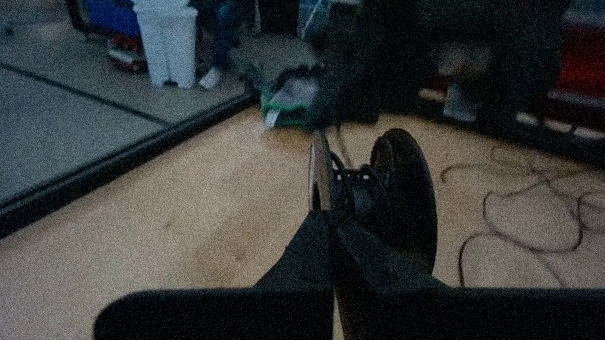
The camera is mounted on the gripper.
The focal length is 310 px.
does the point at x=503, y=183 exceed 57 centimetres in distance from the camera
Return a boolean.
false

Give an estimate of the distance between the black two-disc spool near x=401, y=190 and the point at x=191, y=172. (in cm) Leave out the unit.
25.1

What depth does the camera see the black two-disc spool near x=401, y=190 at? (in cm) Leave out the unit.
13.5

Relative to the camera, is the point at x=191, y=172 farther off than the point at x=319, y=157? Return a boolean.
true

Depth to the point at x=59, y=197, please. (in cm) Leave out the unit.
25.9

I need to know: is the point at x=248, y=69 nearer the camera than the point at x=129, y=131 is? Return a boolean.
true

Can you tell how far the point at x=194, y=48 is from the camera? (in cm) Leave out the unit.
252.5

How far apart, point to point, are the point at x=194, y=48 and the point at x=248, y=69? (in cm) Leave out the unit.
231.1

